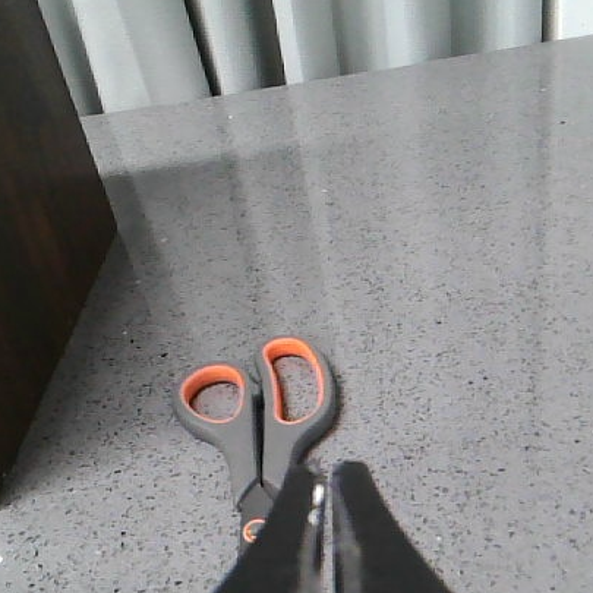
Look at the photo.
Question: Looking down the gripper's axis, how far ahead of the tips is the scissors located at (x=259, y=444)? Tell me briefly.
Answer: It's 7.0 inches.

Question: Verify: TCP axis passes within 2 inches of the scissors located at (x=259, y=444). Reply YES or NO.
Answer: NO.

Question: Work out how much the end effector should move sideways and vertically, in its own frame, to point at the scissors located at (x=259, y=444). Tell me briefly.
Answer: Move 1.1 inches left and 3.6 inches down.

